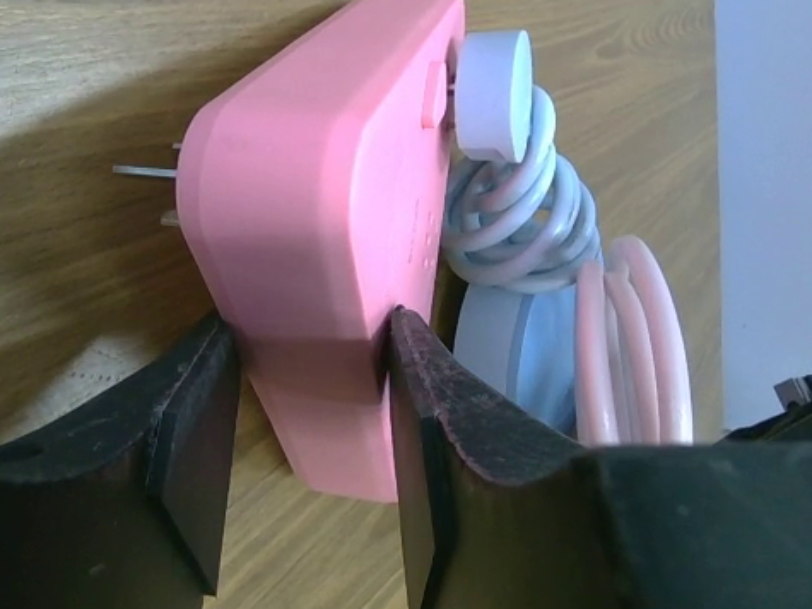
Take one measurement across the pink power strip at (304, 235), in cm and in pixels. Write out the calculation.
Actual span ~ 10.4 cm
Edges: (280, 439), (331, 18)
Apparent span = sqrt((331 - 280)**2 + (439 - 18)**2) = 424 px
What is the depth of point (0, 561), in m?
0.049
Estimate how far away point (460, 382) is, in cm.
9.9
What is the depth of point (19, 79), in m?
0.138
